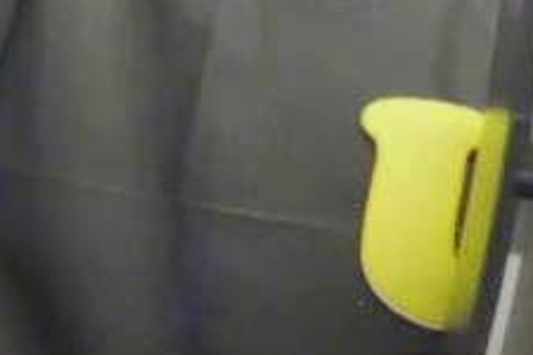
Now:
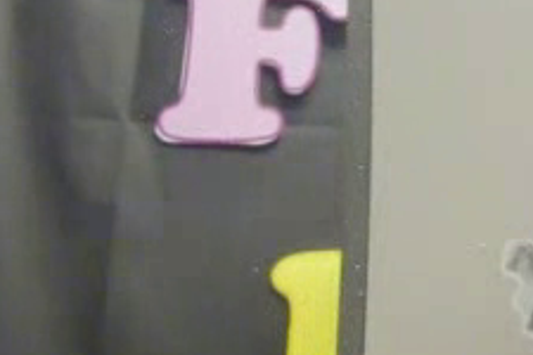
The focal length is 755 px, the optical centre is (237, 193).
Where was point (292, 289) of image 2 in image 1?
[381, 134]
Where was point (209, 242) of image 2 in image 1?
[303, 76]
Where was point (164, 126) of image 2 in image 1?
out of view
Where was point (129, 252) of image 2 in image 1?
[221, 81]
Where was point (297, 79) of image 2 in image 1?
out of view
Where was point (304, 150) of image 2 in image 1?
out of view
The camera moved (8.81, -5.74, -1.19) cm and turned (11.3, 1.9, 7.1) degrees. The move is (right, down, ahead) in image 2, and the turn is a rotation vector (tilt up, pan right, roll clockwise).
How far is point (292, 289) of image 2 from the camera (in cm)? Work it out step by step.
In image 1: (381, 134)
Lens distortion: too large to triangulate
Estimated depth ≈ 99.4 cm
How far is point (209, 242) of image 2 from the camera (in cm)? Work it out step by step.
In image 1: (303, 76)
Lens distortion: too large to triangulate
Estimated depth ≈ 105.6 cm
